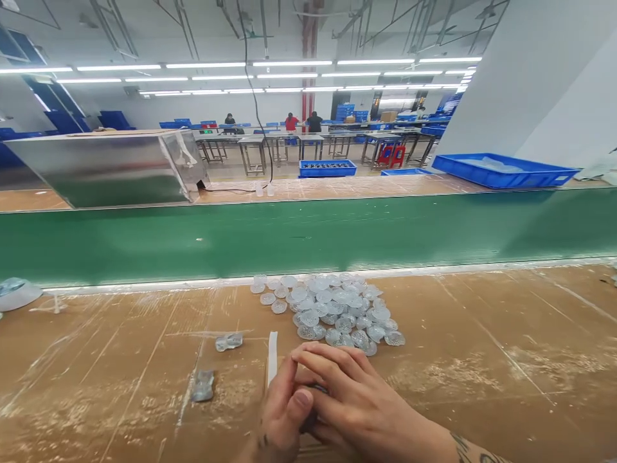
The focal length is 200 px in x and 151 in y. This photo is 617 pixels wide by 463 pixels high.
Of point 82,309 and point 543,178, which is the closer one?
point 82,309

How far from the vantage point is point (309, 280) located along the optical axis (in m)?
0.532

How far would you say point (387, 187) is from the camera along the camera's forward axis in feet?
4.020

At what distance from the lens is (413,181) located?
4.371 feet

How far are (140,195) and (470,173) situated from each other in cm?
192.6

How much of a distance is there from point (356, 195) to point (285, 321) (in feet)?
2.939

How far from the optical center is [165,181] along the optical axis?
36.85 inches

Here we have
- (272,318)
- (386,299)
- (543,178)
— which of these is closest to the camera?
(272,318)

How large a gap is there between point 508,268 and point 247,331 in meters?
0.761

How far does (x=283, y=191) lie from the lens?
3.630ft

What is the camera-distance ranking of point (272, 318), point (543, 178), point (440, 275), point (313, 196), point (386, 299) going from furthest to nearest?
1. point (543, 178)
2. point (313, 196)
3. point (440, 275)
4. point (386, 299)
5. point (272, 318)

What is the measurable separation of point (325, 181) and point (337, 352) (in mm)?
1209

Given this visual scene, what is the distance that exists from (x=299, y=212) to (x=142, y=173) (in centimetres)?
80.2

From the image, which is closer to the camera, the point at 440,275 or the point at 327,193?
the point at 440,275

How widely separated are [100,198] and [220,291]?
1170 millimetres

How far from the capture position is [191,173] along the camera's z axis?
104.3 cm

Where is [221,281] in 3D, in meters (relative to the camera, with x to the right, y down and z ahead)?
(-0.247, 0.187, 0.547)

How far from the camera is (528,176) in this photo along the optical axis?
1.197 meters

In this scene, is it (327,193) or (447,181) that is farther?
(447,181)

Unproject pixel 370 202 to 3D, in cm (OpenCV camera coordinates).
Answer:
(30.4, -18.9, 102.6)

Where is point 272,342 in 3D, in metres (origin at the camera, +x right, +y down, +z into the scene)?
(-0.073, 0.296, 0.399)

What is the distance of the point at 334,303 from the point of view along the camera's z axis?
1.466 ft

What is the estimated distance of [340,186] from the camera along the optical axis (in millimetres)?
1208
